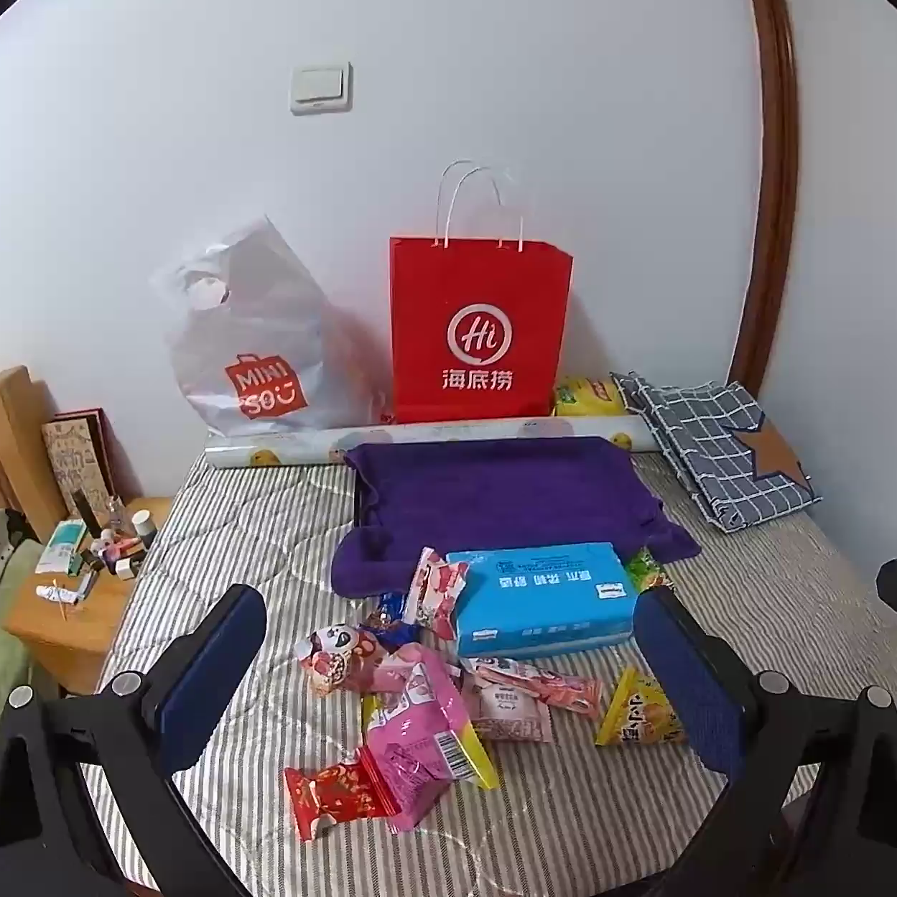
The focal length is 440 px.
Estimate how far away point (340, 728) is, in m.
0.282
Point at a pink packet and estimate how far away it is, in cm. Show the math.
Pixel: (437, 584)
Endpoints: (428, 628), (445, 561)
Size in pixels = √((445 − 428)² + (628 − 561)²) = 69 px
Real size ≈ 5.4 cm
Distance = focal length × real size / size in pixels = 440 × 5.4 / 69 = 34.4 cm
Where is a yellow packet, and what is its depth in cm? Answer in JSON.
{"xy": [640, 713], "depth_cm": 26.6}
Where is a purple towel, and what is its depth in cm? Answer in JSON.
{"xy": [556, 490], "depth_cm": 53.6}
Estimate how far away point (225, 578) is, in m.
0.398
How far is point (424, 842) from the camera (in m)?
0.212
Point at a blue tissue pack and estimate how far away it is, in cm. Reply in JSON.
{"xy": [528, 600], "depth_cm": 32.9}
